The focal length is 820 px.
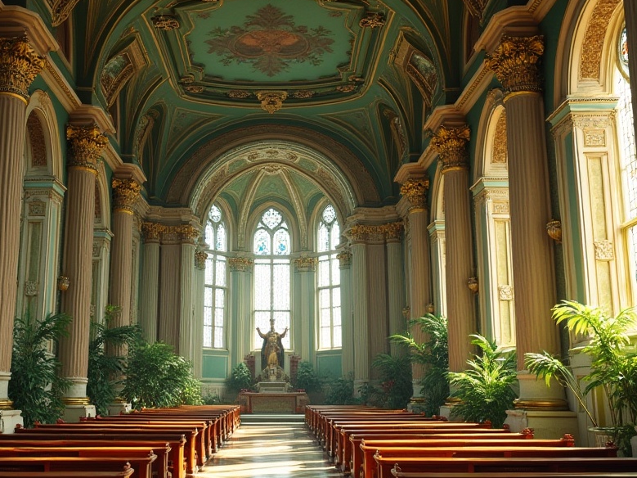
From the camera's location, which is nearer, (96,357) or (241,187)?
(96,357)

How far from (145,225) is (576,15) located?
18.7 metres

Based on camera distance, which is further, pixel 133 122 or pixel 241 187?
pixel 241 187

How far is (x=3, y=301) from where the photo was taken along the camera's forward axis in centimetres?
1294

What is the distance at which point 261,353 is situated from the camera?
3566 cm

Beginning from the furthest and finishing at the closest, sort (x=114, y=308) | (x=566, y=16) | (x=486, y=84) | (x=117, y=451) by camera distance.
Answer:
(x=114, y=308) > (x=486, y=84) > (x=566, y=16) > (x=117, y=451)

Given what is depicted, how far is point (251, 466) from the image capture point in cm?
1371

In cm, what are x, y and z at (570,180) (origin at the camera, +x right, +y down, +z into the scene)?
(383, -90, 1275)

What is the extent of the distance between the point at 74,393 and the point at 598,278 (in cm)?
1082

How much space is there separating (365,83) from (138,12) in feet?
29.4

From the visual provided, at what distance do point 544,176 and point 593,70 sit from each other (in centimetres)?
182

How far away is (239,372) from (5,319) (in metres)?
22.9

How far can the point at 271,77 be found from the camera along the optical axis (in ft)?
86.6

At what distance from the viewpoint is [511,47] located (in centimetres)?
1391

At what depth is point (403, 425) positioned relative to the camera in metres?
13.0

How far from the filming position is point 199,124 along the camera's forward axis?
92.0 feet

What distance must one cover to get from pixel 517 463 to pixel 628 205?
620 centimetres

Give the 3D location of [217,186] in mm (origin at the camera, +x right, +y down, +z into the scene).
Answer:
(-4026, -2092, 32281)

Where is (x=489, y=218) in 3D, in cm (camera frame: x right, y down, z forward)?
(352, -44, 1720)

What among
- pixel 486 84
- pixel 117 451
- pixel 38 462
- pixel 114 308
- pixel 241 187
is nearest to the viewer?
pixel 38 462

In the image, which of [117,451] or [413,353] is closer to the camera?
[117,451]

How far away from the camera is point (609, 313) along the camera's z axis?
1206cm

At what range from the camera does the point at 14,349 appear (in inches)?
556
